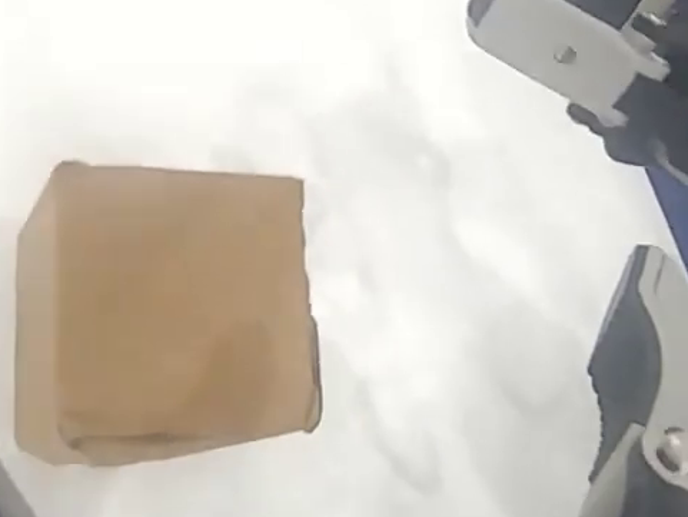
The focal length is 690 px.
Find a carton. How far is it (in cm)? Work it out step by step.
Position in the image: (168, 312)
Opposite edges: (168, 169), (168, 458)
Size in pixels = 458 - 169 = 289 px
Real size ≈ 8.3 cm
Distance from the camera = focal length · real size / size in pixels = 690 · 8.3 / 289 = 19.8 cm
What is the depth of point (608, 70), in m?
0.19
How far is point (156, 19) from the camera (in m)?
0.32
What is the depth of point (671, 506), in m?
0.08
